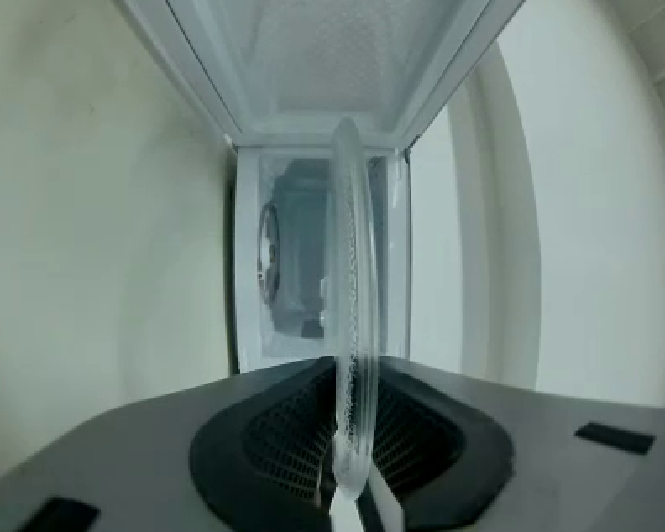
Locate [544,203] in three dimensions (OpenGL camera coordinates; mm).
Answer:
(617, 165, -584)

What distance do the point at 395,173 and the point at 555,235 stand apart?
59.9 cm

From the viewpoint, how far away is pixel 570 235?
0.572m

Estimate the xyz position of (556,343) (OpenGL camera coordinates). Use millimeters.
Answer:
(635, -242, -574)

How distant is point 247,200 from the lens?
1.096 ft

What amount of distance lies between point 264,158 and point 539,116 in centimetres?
87.1

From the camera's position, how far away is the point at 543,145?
1.914 ft

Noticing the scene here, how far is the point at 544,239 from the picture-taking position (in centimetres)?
58.2

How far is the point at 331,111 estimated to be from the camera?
245 mm

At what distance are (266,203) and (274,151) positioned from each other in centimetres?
7.3

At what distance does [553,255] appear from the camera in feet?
1.907

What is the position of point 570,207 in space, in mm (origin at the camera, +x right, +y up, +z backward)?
(713, 157, -570)

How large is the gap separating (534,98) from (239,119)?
929 mm

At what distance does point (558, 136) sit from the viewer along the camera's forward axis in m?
0.574

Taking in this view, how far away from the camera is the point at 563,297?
0.573 metres

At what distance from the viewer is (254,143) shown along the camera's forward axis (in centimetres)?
29.6
